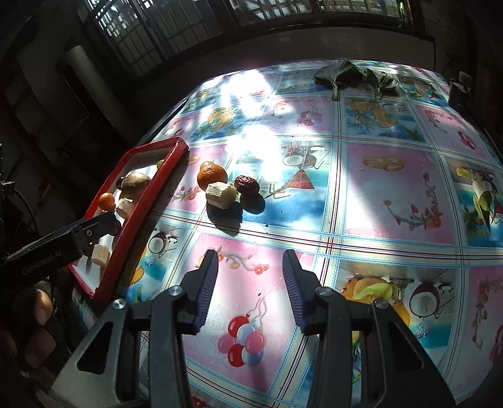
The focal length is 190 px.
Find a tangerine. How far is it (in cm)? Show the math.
Position in the image: (213, 173)
Edge pixels: (197, 181), (225, 170)
Size in the image = √((225 − 197)² + (181 − 170)²) = 30 px
Real size ≈ 3.4 cm
Depth = focal length × real size / size in the image = 190 × 3.4 / 30 = 21.5 cm
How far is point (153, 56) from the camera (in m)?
1.252
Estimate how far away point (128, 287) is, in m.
0.197
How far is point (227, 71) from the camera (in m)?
1.149
